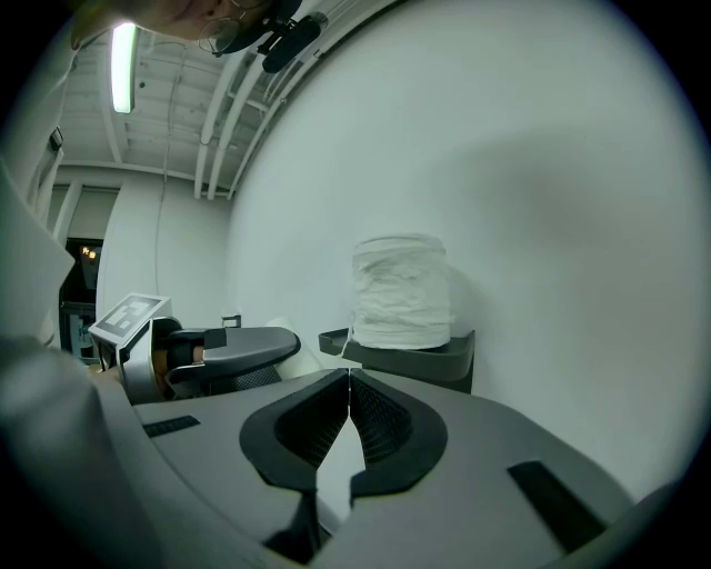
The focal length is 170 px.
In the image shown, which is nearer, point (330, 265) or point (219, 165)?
point (330, 265)

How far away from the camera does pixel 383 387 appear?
0.079m

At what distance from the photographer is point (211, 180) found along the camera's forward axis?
1.279 metres

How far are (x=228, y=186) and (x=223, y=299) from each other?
1.356m

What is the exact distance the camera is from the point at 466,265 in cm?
16.9

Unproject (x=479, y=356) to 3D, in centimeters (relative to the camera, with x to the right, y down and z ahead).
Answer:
(13.9, 7.9, 15.2)

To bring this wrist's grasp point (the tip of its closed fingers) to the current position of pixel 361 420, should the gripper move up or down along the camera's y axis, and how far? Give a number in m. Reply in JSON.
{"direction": "down", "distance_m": 0.031}

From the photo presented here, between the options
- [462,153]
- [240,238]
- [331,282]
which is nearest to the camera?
[462,153]

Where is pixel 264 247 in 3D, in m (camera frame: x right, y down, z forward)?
(-0.349, -0.147, 0.607)

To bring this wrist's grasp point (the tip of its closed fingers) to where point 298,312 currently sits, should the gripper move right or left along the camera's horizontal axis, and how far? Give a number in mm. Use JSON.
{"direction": "left", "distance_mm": 129}

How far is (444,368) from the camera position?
10.2cm

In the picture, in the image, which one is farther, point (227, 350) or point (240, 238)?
point (240, 238)

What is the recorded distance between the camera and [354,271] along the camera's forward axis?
0.160m

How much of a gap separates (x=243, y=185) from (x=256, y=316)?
4.593 feet

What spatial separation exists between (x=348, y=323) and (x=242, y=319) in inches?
32.68

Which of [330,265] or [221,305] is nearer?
[330,265]

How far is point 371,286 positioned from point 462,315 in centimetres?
11.6

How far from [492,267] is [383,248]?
0.124 metres

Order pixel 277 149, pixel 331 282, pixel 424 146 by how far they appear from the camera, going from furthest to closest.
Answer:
pixel 277 149, pixel 331 282, pixel 424 146

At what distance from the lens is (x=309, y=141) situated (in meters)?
0.448

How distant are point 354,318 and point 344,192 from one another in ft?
0.864

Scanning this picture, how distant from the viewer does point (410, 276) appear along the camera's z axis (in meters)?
0.131

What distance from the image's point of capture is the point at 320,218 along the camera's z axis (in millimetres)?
358

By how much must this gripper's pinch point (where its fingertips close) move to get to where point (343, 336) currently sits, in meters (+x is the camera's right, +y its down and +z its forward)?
(-0.006, 0.011, 0.098)

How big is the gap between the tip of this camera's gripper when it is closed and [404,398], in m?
0.050

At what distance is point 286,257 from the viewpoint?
1.516 feet

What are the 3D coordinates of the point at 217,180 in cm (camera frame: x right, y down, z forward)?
(-146.5, -111.7, 133.3)
